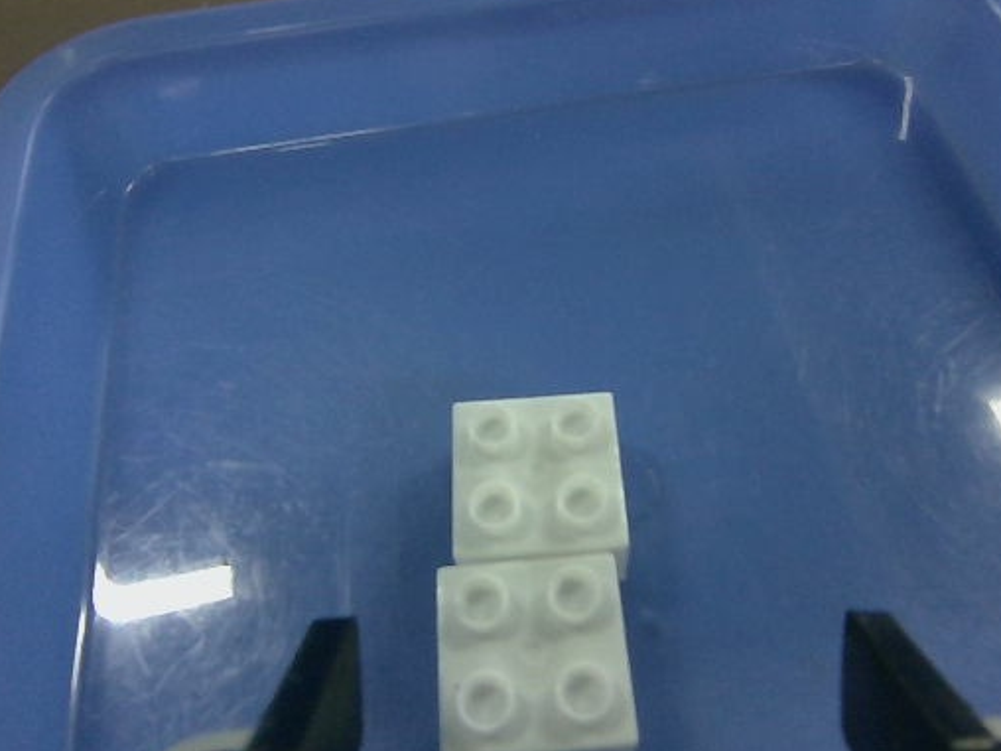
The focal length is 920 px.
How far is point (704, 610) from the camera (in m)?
0.178
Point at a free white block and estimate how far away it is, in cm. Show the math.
Location: (536, 696)
Edges: (440, 673), (627, 657)
Apparent size = sqrt((627 - 440)^2 + (673 - 657)^2) = 188 px
True size ≈ 3.2 cm
Depth = focal length * true size / apparent size = 920 * 3.2 / 188 = 15.7 cm
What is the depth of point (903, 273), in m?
0.222
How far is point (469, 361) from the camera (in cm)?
21.2
